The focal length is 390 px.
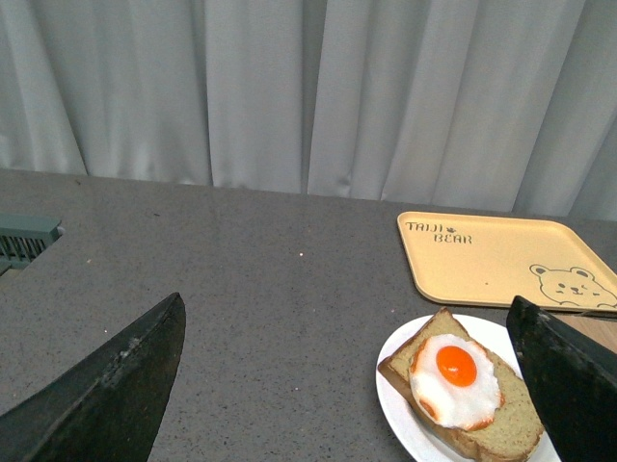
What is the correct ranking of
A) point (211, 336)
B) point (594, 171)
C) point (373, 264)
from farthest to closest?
point (594, 171) → point (373, 264) → point (211, 336)

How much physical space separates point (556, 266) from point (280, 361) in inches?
18.32

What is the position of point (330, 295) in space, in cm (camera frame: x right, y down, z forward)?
(2.9, 7.8, 50.8)

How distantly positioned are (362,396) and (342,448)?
0.06m

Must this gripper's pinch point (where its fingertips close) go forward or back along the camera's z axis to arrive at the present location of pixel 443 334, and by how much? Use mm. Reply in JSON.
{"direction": "forward", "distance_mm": 260}

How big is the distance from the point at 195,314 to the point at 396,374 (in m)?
0.25

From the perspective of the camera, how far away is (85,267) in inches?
20.82

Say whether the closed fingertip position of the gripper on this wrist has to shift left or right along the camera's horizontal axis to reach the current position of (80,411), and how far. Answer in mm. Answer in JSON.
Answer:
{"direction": "left", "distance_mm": 47}

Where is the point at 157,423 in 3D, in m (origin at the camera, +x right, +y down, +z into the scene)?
(-0.034, 0.042, 0.085)

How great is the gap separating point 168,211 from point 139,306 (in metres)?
0.24

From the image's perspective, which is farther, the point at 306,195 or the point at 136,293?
the point at 306,195

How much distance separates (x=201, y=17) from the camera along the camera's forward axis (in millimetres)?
600

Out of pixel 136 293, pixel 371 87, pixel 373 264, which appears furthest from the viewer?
pixel 371 87

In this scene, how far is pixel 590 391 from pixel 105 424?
0.09m

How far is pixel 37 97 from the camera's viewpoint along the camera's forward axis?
0.67m

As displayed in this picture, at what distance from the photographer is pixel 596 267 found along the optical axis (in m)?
0.60

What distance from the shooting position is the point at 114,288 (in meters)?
0.50

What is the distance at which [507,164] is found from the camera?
0.69 m

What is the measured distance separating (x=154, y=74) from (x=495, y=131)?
0.58 m

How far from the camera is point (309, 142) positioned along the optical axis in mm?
701

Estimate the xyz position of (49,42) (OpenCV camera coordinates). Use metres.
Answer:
(-0.430, -0.323, 0.633)

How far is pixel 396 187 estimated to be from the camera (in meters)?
0.72

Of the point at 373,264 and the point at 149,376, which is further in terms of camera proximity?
the point at 373,264

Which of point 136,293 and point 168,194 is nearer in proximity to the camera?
point 136,293

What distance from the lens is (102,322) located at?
0.45m

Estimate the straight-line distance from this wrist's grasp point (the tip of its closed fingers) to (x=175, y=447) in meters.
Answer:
0.31

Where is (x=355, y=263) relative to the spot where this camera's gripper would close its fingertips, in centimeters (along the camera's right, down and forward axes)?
(6.0, 2.1, 47.3)
